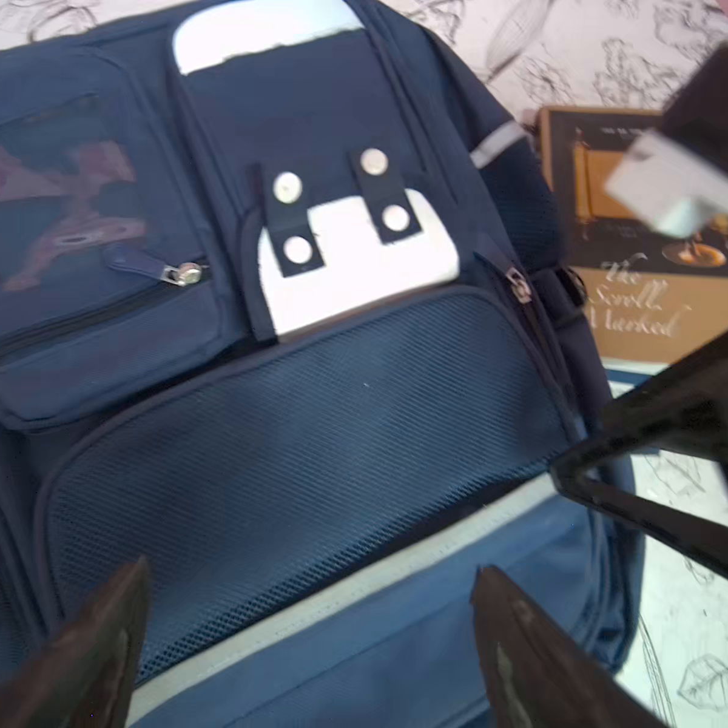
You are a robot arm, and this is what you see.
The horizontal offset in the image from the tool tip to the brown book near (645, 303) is 232 mm right.
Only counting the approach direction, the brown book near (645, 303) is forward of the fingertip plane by 197 mm.
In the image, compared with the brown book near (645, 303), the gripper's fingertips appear lower.
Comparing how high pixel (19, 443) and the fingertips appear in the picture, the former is higher.
